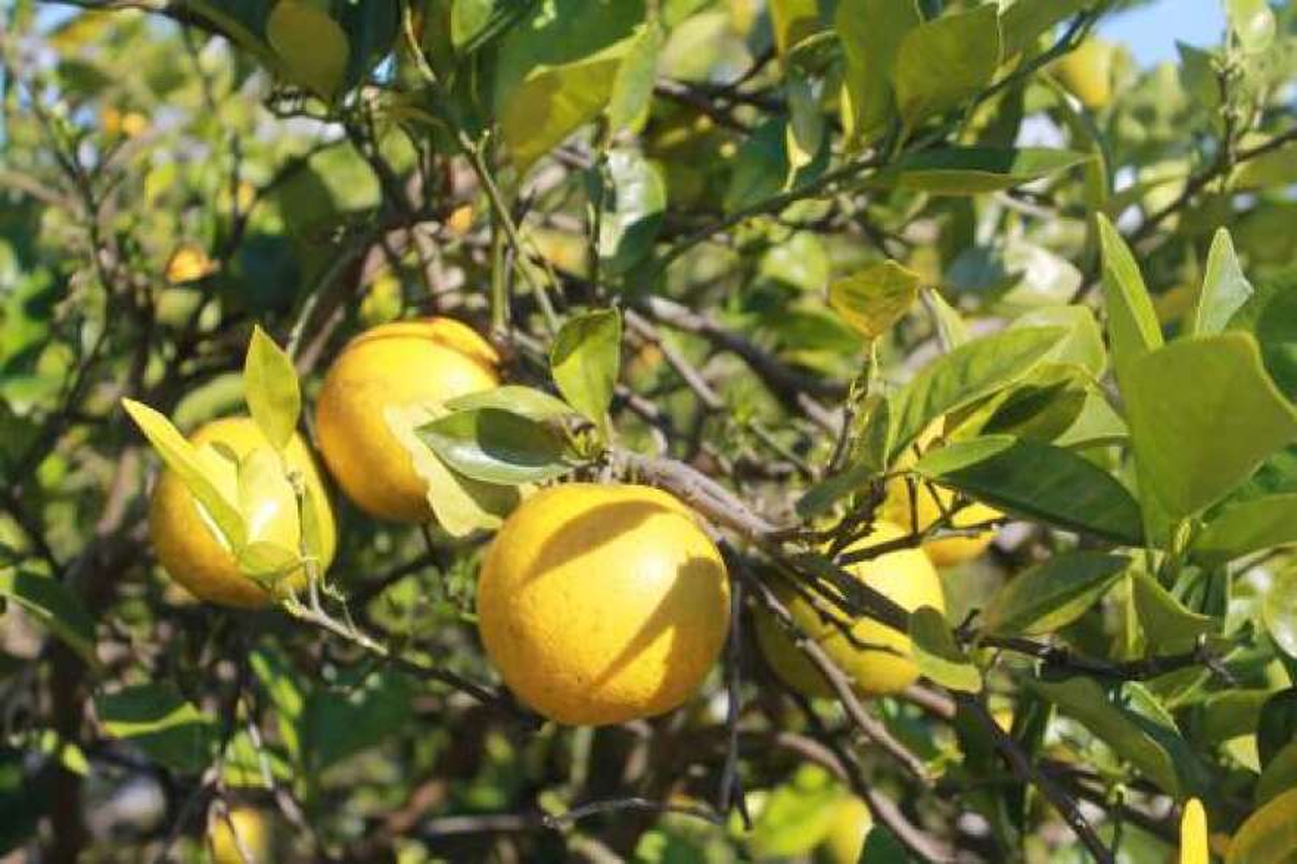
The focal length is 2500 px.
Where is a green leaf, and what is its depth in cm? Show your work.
Pixel: (1038, 485)
Opposite edges: (926, 453), (1138, 518)
Span in pixels = √((1138 - 926)² + (518 - 453)²) = 222 px
True span ≈ 6.5 cm
Distance from the camera = focal length × true span / span in pixels = 2500 × 6.5 / 222 = 73.2 cm
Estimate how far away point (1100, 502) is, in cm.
72.6
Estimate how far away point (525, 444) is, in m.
0.797
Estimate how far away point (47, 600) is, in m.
0.934
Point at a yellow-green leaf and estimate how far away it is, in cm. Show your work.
Pixel: (271, 389)
Opposite edges: (258, 328), (283, 447)
Span in pixels = √((283 - 258)² + (447 - 328)²) = 122 px
True span ≈ 3.9 cm
Distance from the camera = focal length × true span / span in pixels = 2500 × 3.9 / 122 = 79.9 cm
